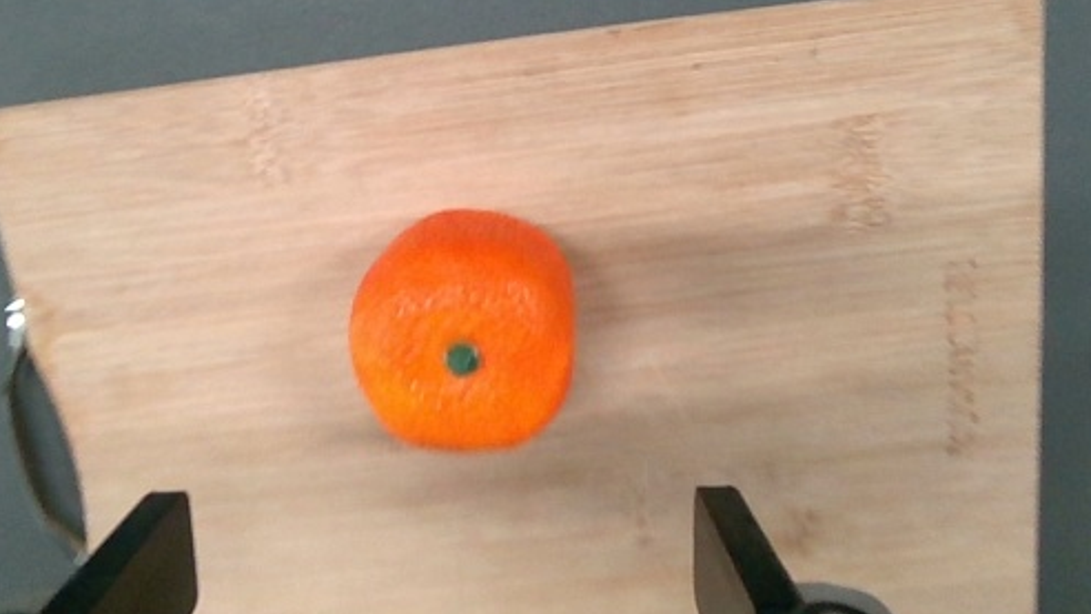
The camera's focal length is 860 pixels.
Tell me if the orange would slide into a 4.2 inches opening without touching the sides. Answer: yep
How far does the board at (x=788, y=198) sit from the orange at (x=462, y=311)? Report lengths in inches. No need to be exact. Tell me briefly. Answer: Estimated: 4 inches.
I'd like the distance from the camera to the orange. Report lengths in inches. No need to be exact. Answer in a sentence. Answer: The depth is 9 inches.
